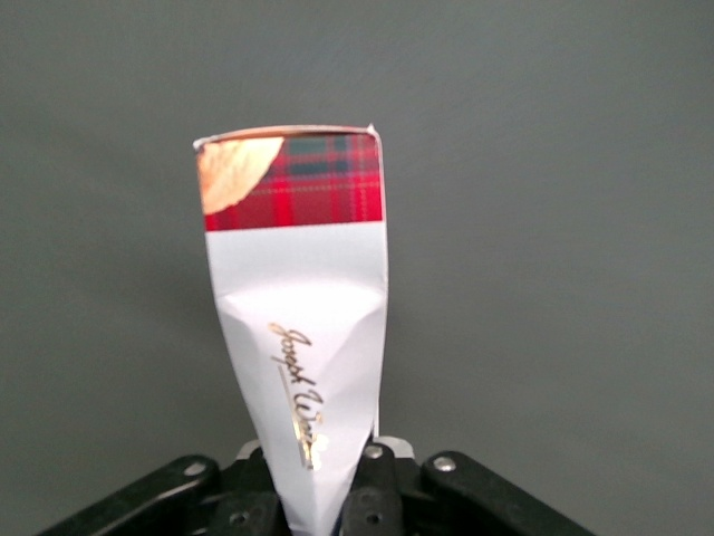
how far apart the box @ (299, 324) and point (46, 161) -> 21.4 cm
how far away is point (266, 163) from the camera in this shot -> 9.2 cm
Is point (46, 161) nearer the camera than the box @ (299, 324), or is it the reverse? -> The box @ (299, 324)
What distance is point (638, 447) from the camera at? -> 27.1 cm
